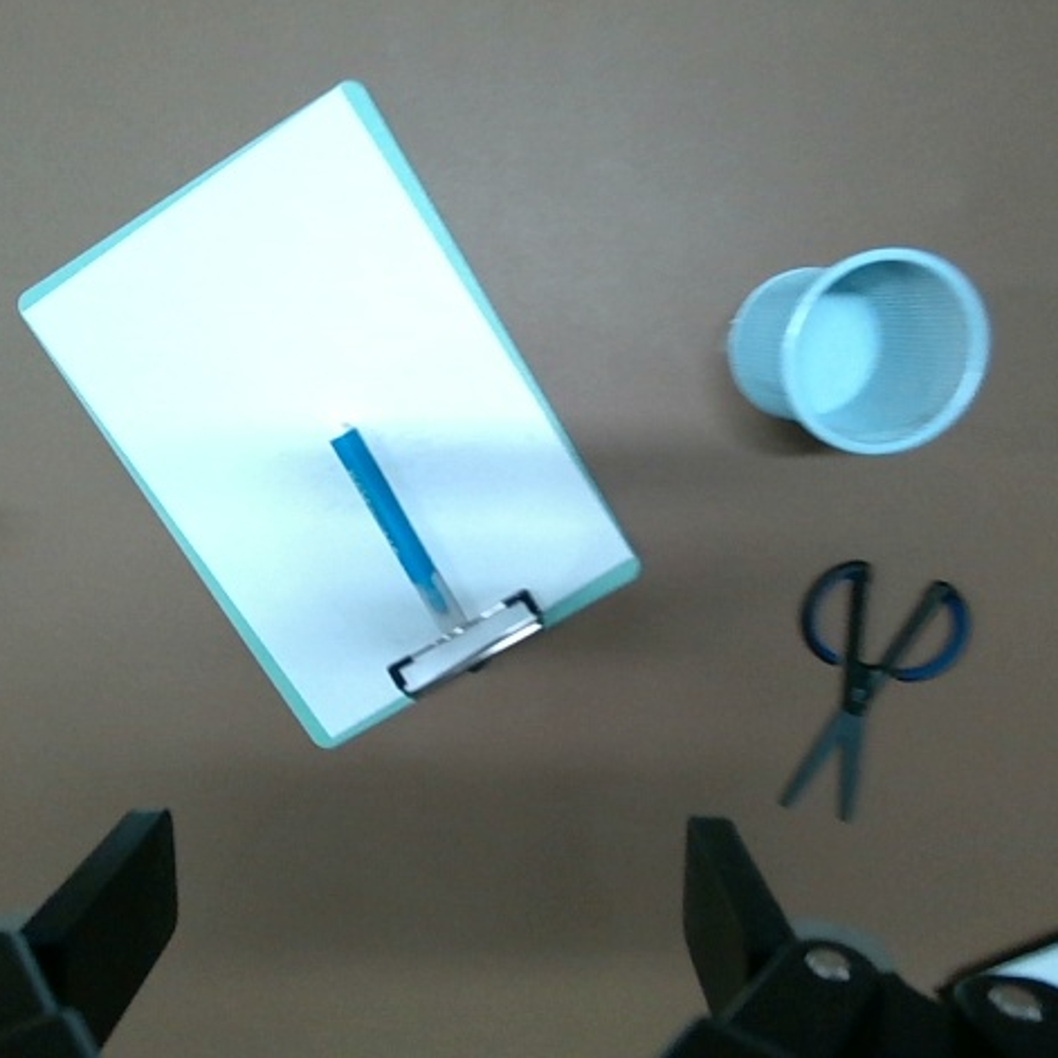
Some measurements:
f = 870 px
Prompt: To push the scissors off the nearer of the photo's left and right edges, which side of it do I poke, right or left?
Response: left

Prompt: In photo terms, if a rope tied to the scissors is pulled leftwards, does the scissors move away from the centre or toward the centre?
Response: toward the centre

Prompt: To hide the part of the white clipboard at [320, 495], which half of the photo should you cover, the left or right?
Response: left

